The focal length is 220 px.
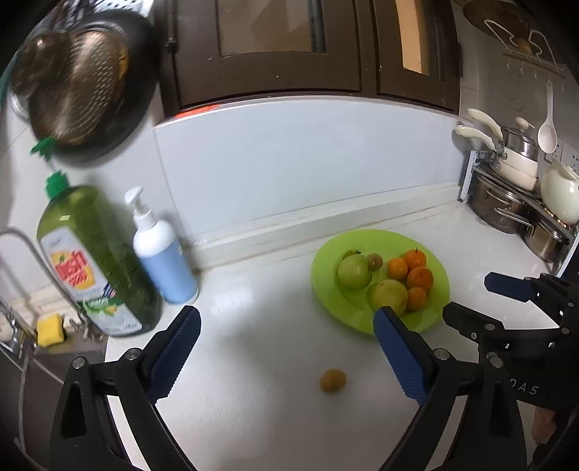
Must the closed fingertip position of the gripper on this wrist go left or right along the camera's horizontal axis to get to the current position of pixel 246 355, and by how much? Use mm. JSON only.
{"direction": "left", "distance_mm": 50}

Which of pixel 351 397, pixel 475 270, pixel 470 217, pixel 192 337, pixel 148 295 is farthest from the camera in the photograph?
pixel 470 217

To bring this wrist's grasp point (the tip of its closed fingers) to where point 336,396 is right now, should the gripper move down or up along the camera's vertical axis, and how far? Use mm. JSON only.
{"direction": "down", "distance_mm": 129}

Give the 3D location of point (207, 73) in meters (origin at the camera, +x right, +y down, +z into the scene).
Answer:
(-0.128, -0.276, 0.259)

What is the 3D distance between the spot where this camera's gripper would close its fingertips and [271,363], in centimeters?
15.1

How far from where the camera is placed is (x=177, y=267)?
26.9 centimetres

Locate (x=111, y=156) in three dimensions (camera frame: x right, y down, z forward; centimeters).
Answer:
(-25.0, -12.8, 22.3)

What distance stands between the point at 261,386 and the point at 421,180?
1.746 ft

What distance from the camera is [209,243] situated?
1.177ft

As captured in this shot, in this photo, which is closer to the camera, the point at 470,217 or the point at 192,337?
the point at 192,337

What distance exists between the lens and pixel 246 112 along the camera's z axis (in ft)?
0.872

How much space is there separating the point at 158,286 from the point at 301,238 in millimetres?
258

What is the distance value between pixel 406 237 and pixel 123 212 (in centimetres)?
48.3

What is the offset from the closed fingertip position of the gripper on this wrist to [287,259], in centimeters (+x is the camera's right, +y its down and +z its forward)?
(0.0, -1.3, 25.4)

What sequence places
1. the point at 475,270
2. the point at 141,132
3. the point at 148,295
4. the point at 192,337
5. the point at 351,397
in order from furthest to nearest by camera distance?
the point at 475,270, the point at 148,295, the point at 141,132, the point at 351,397, the point at 192,337

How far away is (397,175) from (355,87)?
0.682ft

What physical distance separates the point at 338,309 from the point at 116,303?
290 mm

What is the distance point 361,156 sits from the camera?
0.367 m

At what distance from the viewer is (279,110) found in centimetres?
27.9

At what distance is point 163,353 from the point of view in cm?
7.0

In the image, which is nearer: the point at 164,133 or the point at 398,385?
the point at 398,385

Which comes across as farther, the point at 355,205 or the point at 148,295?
the point at 355,205

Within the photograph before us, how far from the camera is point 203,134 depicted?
10.43 inches

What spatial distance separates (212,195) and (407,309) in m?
0.330

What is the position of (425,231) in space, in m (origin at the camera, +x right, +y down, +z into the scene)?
(0.304, -0.033, 0.421)

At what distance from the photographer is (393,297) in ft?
0.796

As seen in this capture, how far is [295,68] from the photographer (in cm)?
29.7
